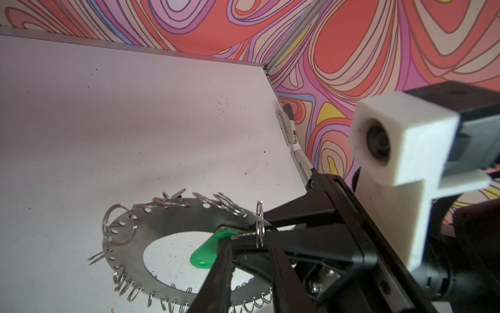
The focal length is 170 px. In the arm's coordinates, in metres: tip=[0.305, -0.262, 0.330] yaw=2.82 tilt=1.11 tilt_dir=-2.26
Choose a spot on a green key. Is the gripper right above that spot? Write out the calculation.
Green key: pixel (206, 252)
Spot straight below the gripper: (238, 253)
Error right in the picture ≈ -0.009 m
Error up in the picture ≈ 0.001 m
Picture right, in the arm's axes = (cos(yaw), sin(yaw)) = (cos(2.82), sin(2.82)) = (-0.949, 0.316)
Picture up, in the arm's axes = (-sin(yaw), cos(yaw)) = (-0.316, -0.949)
Move = error right × picture right + error up × picture up = -0.009 × (-0.949, 0.316) + 0.001 × (-0.316, -0.949) = (0.008, -0.004) m
New position = tip + move = (0.305, -0.262) + (0.008, -0.004) = (0.313, -0.266) m
Length of the move = √(0.008² + (-0.004)²) = 0.009 m
Lined up (within 0.02 m)? 0.009 < 0.02, so yes
